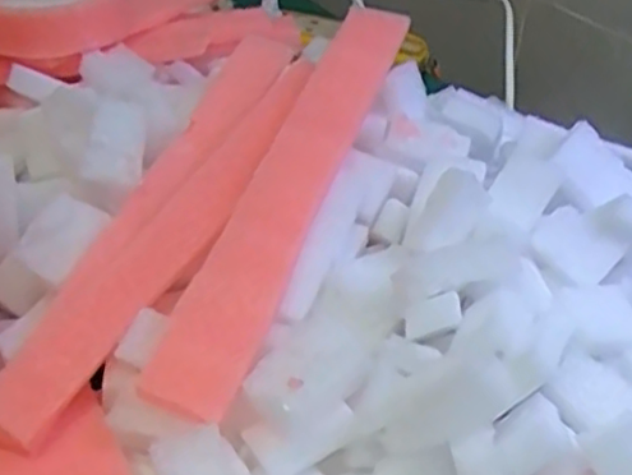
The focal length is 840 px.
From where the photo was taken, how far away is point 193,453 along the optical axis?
13.99 inches

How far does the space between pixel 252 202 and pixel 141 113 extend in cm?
9.5

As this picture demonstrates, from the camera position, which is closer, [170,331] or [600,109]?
[170,331]

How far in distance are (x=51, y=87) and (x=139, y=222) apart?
0.117m

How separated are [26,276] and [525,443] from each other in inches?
10.93

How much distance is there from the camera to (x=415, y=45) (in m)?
0.722

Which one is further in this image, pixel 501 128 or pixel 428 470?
pixel 501 128

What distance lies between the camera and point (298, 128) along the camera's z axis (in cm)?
48.4

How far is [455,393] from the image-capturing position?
35.7 centimetres

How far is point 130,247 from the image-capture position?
43.7 centimetres

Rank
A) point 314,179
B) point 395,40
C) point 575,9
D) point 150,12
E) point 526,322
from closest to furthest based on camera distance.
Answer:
1. point 526,322
2. point 314,179
3. point 395,40
4. point 150,12
5. point 575,9

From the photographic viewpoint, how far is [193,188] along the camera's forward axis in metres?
0.465

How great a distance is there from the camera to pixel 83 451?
39.4 cm

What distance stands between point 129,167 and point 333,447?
19.5 centimetres

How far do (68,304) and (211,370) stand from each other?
85 mm

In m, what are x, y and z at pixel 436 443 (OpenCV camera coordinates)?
(0.052, 0.089, 0.369)

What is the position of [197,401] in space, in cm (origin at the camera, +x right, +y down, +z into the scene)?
(-5.4, 7.5, 38.3)

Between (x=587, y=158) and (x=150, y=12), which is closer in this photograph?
(x=587, y=158)

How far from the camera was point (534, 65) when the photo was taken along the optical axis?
0.827 metres

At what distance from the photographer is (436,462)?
14.65 inches

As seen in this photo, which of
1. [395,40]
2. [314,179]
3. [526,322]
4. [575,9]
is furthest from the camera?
[575,9]

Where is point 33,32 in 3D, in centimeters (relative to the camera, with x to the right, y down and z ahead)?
(-19.0, -13.8, 55.5)

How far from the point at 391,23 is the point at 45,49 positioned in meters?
0.240
